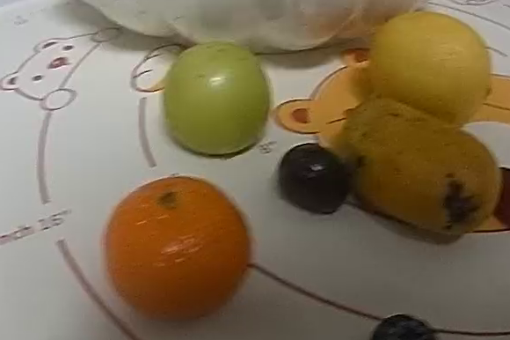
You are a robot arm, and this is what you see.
Prompt: The small orange at (173, 240) — depth in inches? Round it.
Response: 6 inches

Prompt: For my lab report, what is the width of the small orange at (173, 240) in inches? Round it.
Response: 2 inches

